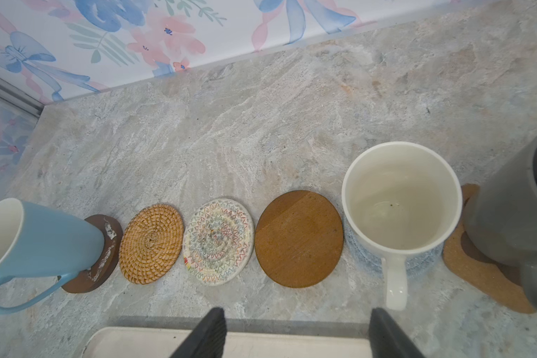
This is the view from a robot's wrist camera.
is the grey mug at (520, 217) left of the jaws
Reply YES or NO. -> NO
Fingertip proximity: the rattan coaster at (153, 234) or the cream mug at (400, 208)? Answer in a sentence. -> Of the rattan coaster at (153, 234) and the cream mug at (400, 208), the one the claw is nearest to is the cream mug.
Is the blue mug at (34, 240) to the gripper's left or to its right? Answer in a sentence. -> The blue mug at (34, 240) lies to the gripper's left.
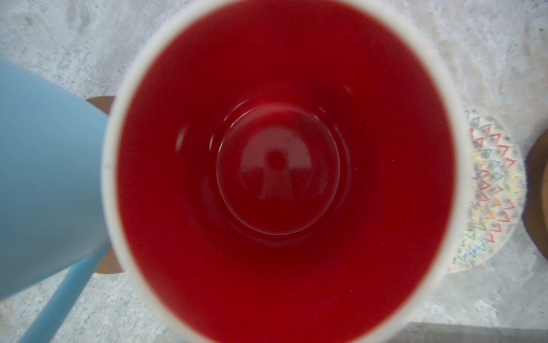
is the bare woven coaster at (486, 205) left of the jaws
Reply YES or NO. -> NO
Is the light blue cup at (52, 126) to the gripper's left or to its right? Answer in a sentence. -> The light blue cup at (52, 126) lies to the gripper's left.
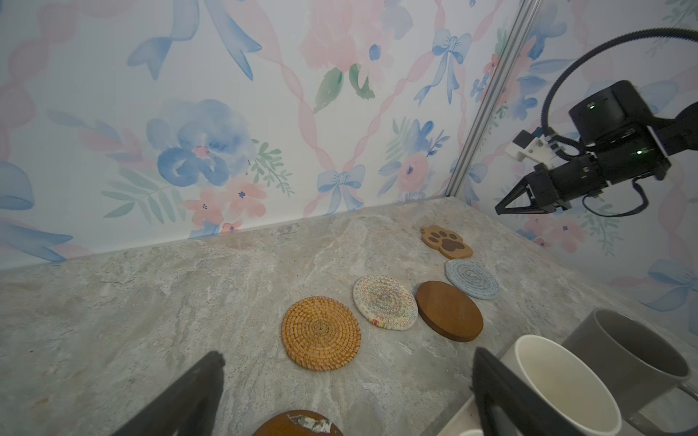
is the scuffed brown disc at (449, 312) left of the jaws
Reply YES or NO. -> NO
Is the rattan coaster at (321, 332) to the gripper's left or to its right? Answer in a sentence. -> The rattan coaster at (321, 332) lies to the gripper's left.
